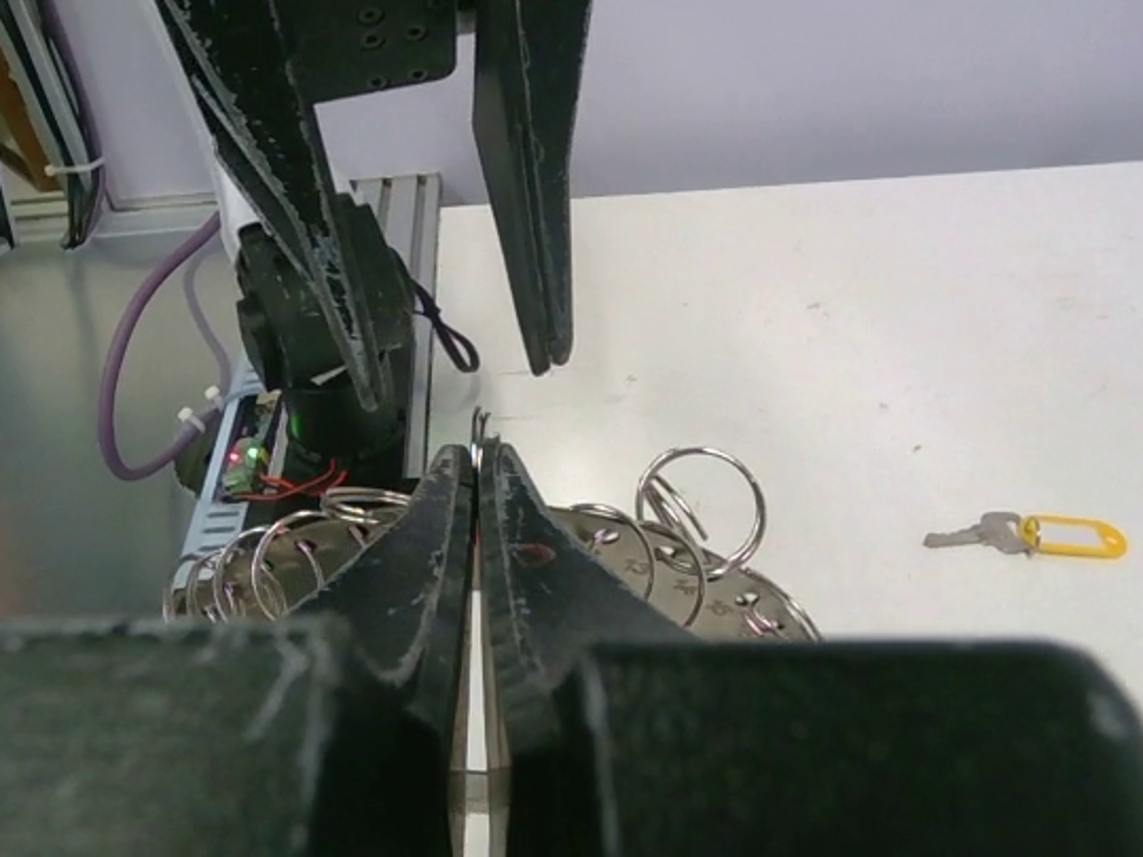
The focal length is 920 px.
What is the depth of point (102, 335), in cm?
63.8
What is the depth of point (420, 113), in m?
0.744
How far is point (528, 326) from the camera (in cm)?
18.7
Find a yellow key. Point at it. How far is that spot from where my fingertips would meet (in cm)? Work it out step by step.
Where the fingertips would meet: at (479, 466), depth ≈ 14.9 cm
Yellow key: at (1110, 544), depth ≈ 44.1 cm
Ahead = object depth − fingertip depth = 44.1 − 14.9 = 29.2 cm
Right of the fingertips ≈ 30.5 cm
Down from the fingertips ≈ 7.4 cm
Distance = √(ahead² + right² + down²) = √(29.2² + 30.5² + 7.4²) = 42.9 cm
